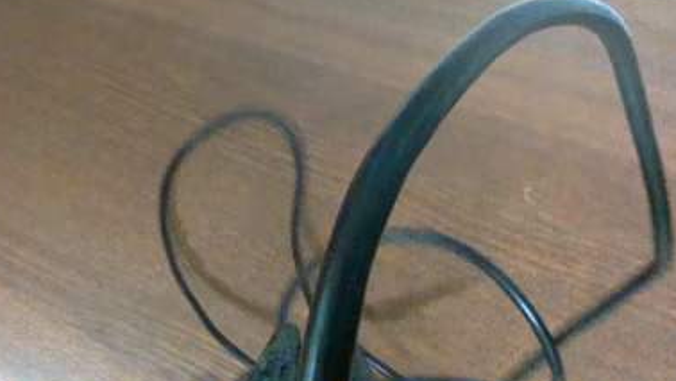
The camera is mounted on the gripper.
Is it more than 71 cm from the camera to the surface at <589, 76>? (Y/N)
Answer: N
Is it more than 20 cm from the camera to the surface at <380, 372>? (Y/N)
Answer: Y
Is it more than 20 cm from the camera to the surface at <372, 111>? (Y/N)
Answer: Y
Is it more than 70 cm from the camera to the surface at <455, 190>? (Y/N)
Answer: N
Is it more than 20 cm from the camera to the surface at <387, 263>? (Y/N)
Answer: Y
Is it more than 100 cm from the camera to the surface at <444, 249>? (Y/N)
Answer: N
